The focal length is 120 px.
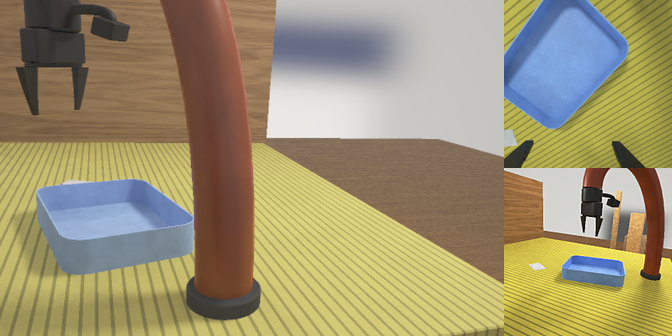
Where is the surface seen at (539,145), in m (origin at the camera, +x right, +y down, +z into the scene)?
(-0.143, 0.178, 0.342)

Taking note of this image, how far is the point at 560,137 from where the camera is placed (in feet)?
1.117

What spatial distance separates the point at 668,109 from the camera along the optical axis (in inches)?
13.50

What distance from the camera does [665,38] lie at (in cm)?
29.5

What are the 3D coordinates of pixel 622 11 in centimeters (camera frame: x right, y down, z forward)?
(7.5, -16.0, 27.3)

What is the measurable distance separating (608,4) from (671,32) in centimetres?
15.9

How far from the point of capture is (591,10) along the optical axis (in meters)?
0.241

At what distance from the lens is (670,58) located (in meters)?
0.308

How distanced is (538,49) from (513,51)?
0.051 metres

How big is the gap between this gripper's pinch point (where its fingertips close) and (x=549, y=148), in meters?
0.275

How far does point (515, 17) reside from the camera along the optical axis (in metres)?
0.258

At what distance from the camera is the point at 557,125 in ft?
0.940

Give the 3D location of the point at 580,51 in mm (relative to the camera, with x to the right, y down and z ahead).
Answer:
(-19, -77, 284)

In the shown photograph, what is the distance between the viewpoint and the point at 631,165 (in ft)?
0.328

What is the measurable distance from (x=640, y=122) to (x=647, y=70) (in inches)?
5.80

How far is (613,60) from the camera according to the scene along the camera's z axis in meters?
0.295

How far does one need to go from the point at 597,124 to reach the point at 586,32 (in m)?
0.242

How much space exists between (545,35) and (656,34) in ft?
0.838

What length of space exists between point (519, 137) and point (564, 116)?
0.155 m
